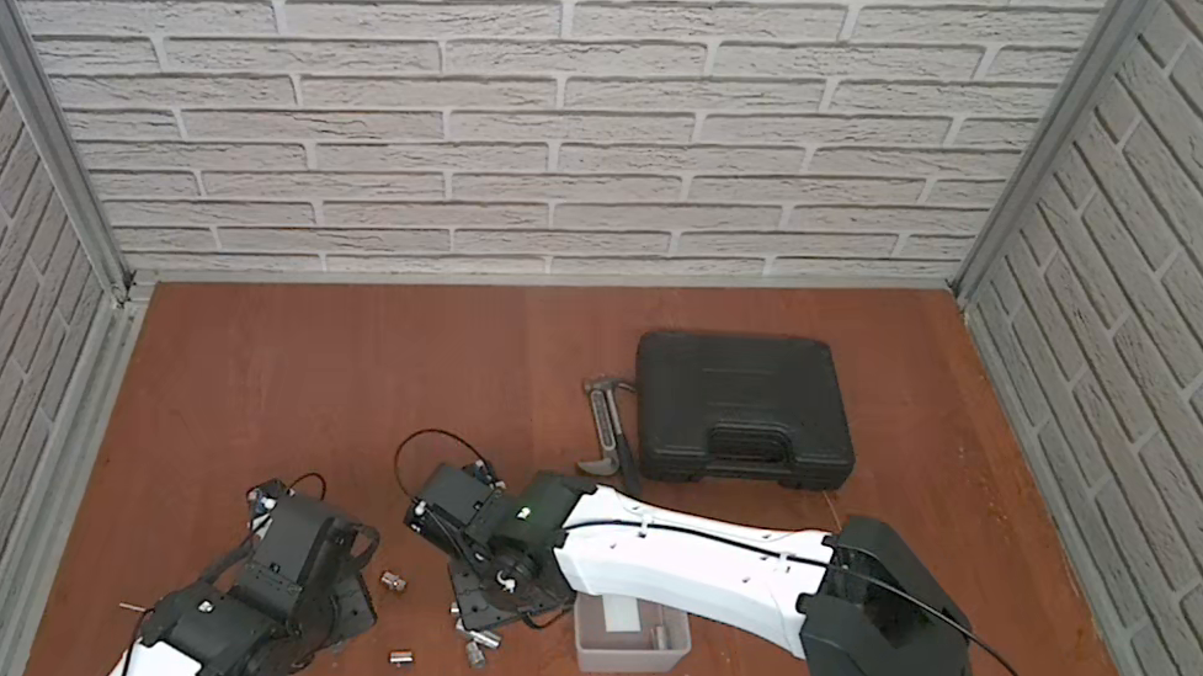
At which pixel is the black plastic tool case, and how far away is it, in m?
(781, 403), 1.038 m
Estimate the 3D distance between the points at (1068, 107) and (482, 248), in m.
0.721
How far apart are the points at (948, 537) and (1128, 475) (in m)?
0.191
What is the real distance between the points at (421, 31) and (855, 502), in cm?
72.3
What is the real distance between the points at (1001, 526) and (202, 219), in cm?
104.9
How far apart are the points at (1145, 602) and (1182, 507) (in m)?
0.121
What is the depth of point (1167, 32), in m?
0.904
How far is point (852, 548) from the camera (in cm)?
52.0
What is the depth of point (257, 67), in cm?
101.8
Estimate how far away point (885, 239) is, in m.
1.225
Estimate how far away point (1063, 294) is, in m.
1.074
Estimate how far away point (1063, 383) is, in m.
1.066
